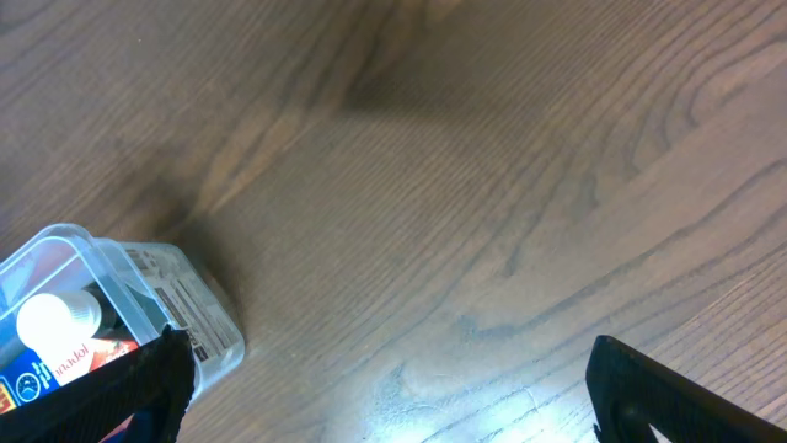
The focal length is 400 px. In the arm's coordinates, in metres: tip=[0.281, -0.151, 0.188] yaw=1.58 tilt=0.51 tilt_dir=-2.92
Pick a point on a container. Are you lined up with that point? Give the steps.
Container: pixel (145, 277)
Where the gripper would land: (423, 288)
Offset right in the image ≈ -0.167 m
Offset up in the image ≈ 0.010 m
Image right, in the arm's axes = (cos(yaw), sin(yaw)) = (cos(1.58), sin(1.58)) = (-0.009, 1.000)
Image up, in the arm's axes = (-sin(yaw), cos(yaw)) = (-1.000, -0.009)
Move = offset right * image right + offset up * image up = -0.167 * (-0.009, 1.000) + 0.010 * (-1.000, -0.009) = (-0.008, -0.167) m
New position = tip + move = (0.281, -0.151) + (-0.008, -0.167) = (0.273, -0.318) m
Length of the move = sqrt((-0.008)^2 + (-0.167)^2) = 0.167 m
Lined up (within 0.02 m)? 0.167 >= 0.02, so no
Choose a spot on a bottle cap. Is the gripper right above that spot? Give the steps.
Bottle cap: pixel (58, 318)
Where the gripper would land: (423, 288)
Offset right in the image ≈ -0.178 m
Offset up in the image ≈ -0.008 m
Image right, in the arm's axes = (cos(yaw), sin(yaw)) = (cos(1.58), sin(1.58)) = (-0.009, 1.000)
Image up, in the arm's axes = (-sin(yaw), cos(yaw)) = (-1.000, -0.009)
Move = offset right * image right + offset up * image up = -0.178 * (-0.009, 1.000) + (-0.008) * (-1.000, -0.009) = (0.010, -0.178) m
New position = tip + move = (0.281, -0.151) + (0.010, -0.178) = (0.291, -0.329) m
Length of the move = sqrt(0.010^2 + (-0.178)^2) = 0.178 m
Lined up (within 0.02 m)? 0.178 >= 0.02, so no
